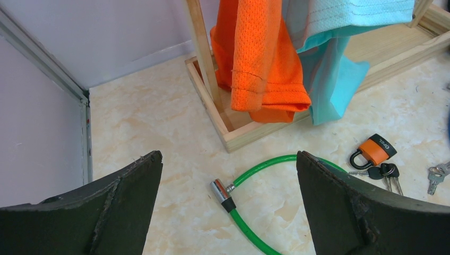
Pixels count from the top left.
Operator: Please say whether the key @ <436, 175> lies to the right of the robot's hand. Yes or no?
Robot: Yes
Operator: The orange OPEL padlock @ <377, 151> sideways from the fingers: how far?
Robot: Right by 25.5 cm
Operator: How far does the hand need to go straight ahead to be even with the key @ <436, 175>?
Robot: 10.1 cm
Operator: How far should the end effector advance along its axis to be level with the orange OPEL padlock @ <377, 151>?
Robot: 13.9 cm
